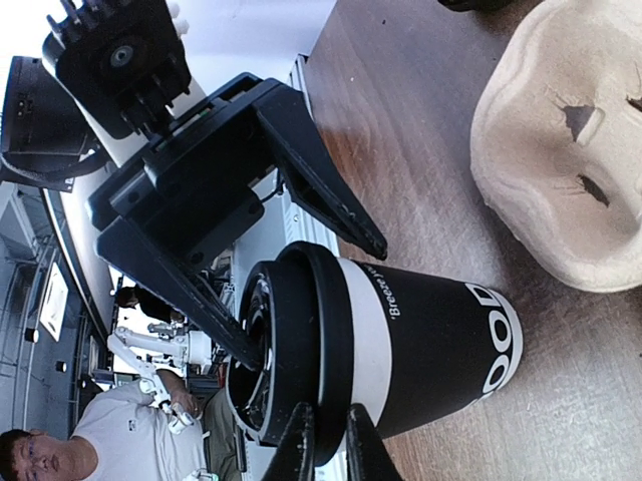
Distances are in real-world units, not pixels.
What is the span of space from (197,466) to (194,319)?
3.333 feet

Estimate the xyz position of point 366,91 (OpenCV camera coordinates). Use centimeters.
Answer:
(4.0, -14.4, 31.4)

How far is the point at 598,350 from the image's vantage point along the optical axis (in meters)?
0.105

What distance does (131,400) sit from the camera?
0.917 metres

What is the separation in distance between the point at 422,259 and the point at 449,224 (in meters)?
0.032

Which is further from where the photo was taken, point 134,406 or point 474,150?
point 134,406

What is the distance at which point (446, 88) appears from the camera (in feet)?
0.686

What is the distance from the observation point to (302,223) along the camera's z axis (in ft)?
1.388

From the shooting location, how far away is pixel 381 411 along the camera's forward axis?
9.6 cm

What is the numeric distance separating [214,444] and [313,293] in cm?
101.8

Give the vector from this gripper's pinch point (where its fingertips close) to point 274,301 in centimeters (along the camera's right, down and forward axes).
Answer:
(-1.6, -3.6, 0.4)

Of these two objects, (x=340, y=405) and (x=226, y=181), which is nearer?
(x=340, y=405)

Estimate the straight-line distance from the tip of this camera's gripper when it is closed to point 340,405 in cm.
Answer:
0.8

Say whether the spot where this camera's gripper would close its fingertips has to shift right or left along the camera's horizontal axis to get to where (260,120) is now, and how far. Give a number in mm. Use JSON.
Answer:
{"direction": "left", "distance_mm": 28}

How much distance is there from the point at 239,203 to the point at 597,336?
0.584 ft

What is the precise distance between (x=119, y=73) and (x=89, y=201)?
68 mm

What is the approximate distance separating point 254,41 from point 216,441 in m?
1.029

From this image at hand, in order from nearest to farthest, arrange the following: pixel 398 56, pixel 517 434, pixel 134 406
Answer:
pixel 517 434, pixel 398 56, pixel 134 406

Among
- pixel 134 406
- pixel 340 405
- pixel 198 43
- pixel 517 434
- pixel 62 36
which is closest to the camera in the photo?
pixel 62 36

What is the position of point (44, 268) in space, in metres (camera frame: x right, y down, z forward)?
(-3.820, 0.410, 3.517)

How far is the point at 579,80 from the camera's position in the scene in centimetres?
10.8

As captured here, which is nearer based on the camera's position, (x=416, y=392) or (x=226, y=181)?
(x=416, y=392)

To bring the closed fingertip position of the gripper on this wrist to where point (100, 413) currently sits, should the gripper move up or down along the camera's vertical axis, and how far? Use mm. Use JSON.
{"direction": "down", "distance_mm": 511}

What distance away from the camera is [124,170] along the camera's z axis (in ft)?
0.409

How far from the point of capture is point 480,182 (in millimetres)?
126

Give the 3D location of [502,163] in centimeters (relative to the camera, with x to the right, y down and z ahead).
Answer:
(7.0, -3.0, 12.2)

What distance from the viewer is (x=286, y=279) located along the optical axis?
0.103 meters
